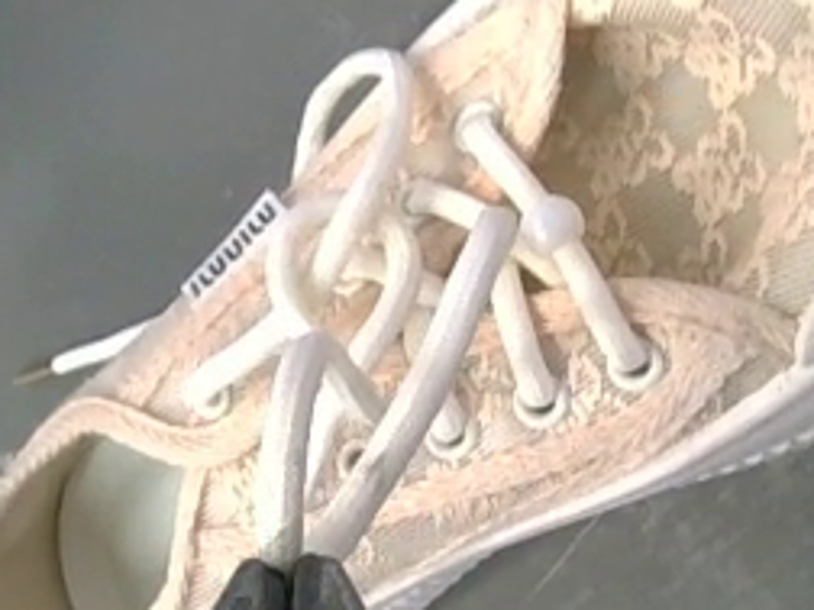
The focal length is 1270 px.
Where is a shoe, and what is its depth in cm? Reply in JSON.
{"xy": [809, 108], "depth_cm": 17.9}
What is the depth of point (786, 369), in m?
0.187
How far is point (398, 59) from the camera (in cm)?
21.8
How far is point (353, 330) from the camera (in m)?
0.211
